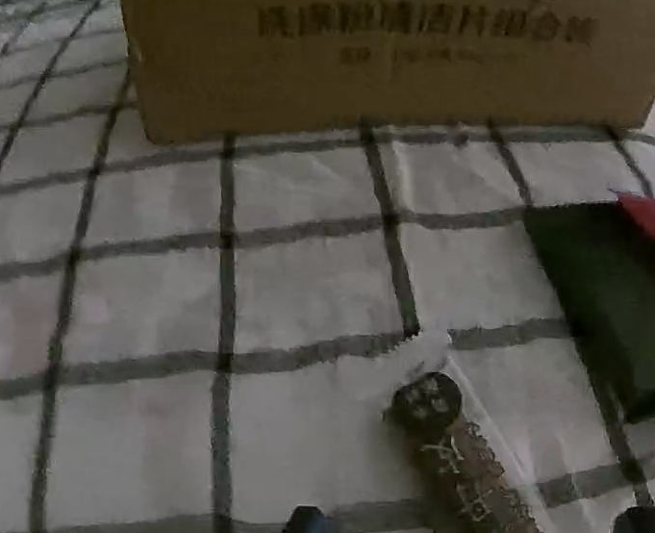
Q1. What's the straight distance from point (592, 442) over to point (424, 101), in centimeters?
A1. 15.5 centimeters

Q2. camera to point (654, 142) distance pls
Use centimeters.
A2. 25.1 centimeters

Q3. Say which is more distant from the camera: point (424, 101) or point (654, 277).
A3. Point (424, 101)

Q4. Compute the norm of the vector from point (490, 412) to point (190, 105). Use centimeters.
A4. 16.6 centimeters

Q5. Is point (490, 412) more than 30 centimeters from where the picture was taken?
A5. No

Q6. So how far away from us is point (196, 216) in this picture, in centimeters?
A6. 21.9 centimeters

